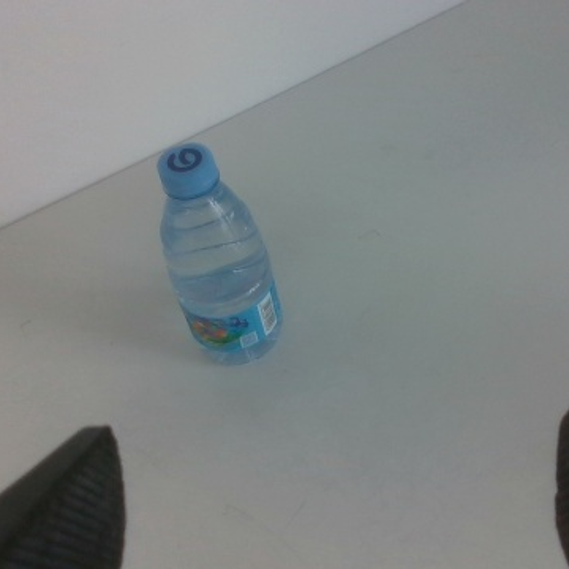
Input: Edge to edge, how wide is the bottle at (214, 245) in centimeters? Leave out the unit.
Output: 5.8
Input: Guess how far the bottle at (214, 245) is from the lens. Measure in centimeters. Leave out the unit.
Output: 42.1
